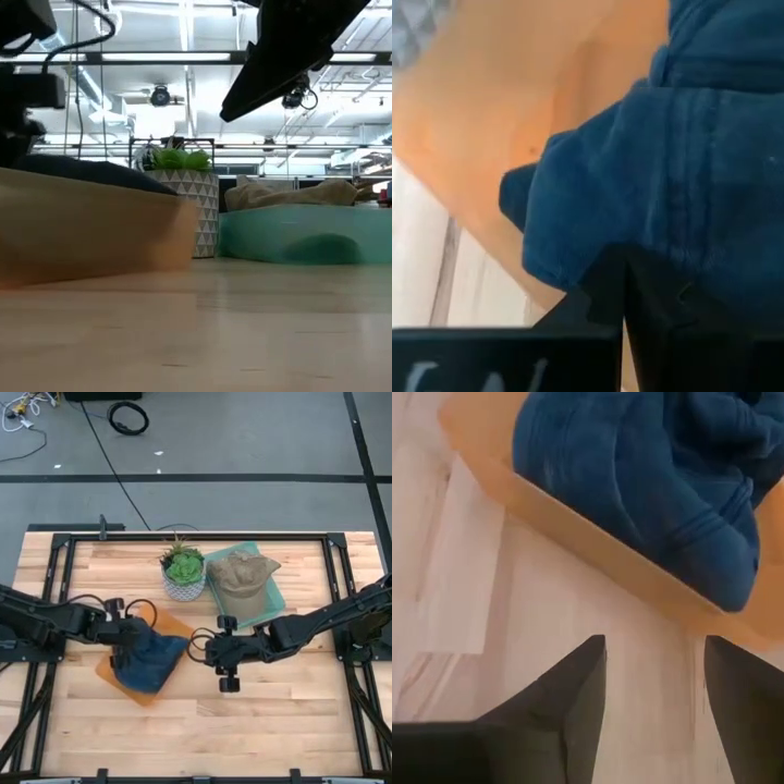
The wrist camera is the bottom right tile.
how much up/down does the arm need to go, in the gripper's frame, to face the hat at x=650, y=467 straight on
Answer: Up 5.0cm
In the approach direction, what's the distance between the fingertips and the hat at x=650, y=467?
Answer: Approx. 12.7cm
